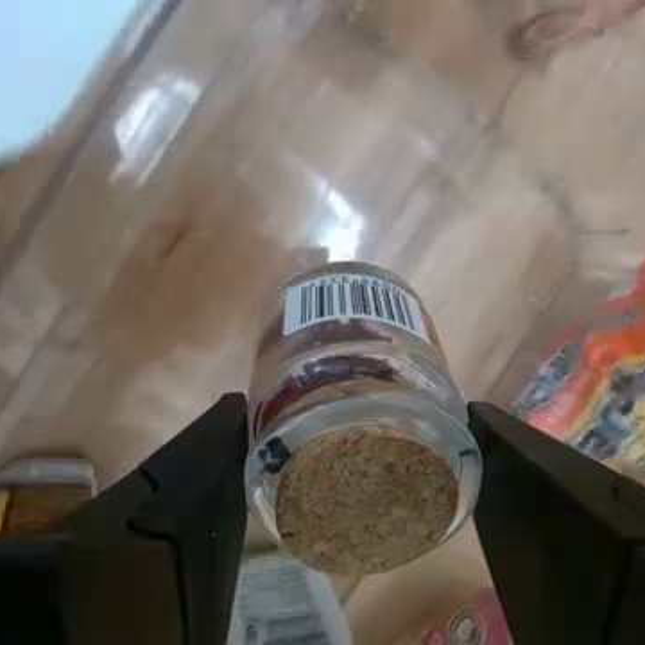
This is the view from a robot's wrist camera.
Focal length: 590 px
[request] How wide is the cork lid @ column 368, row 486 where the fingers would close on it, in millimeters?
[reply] Best guess: 28 millimeters.
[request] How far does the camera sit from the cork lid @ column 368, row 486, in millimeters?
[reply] Roughly 89 millimeters.
